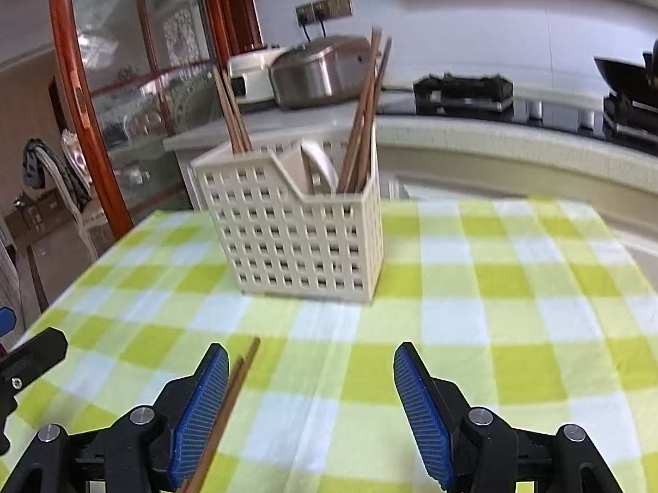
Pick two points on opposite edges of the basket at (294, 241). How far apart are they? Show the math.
Actual span ≈ 16.1 cm
Edge pixels: (283, 132), (293, 295)
Apparent span = √((293 − 283)² + (295 − 132)²) = 163 px
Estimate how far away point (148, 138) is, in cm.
115.5
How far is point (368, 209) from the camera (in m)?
0.261
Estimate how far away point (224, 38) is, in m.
1.206
